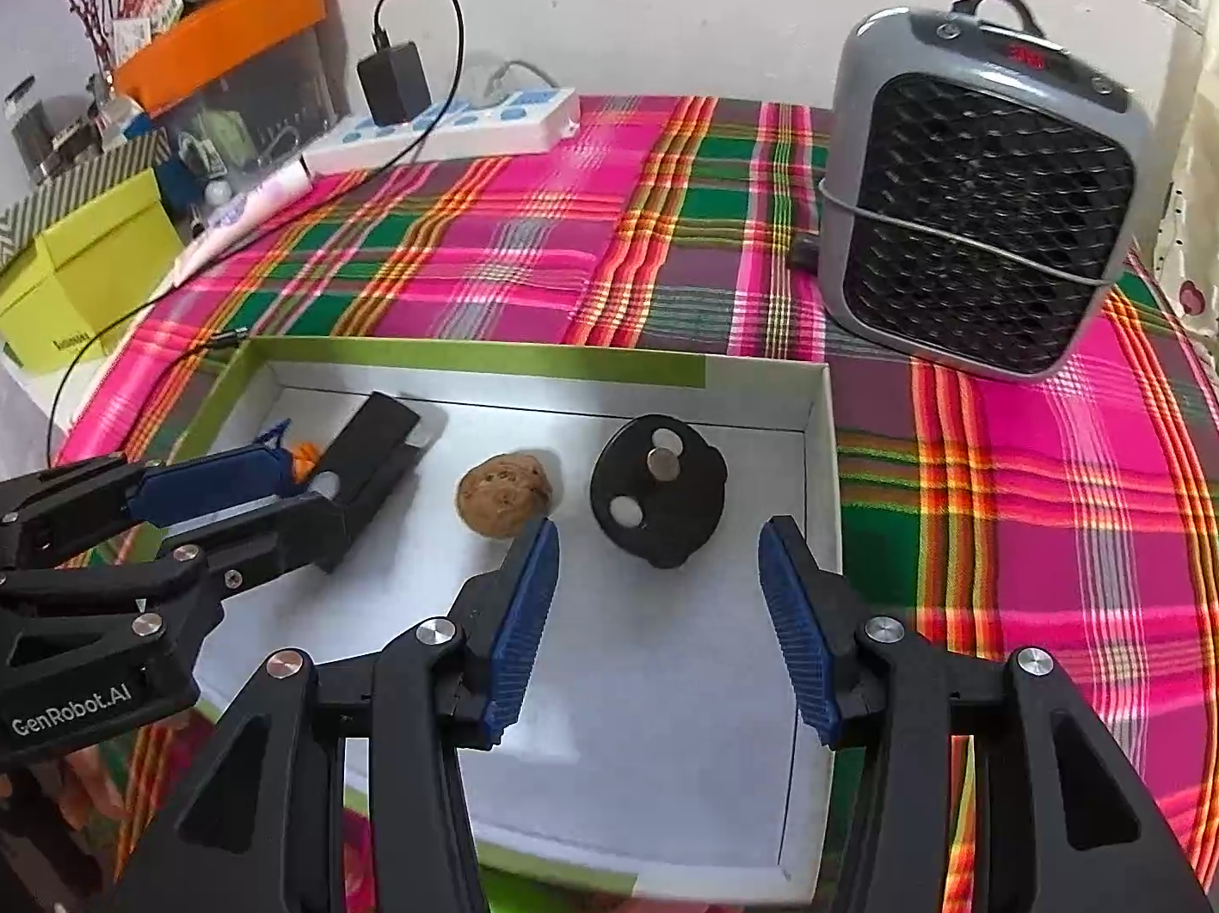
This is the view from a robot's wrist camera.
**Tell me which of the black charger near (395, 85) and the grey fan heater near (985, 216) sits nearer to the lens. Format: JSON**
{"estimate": "grey fan heater"}

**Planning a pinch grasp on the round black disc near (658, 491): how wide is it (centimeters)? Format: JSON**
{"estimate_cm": 4.0}

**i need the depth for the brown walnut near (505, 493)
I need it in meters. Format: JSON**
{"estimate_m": 0.148}

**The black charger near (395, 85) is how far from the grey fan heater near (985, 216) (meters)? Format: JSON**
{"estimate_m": 0.413}

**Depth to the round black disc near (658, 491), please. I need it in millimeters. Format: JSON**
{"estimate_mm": 150}

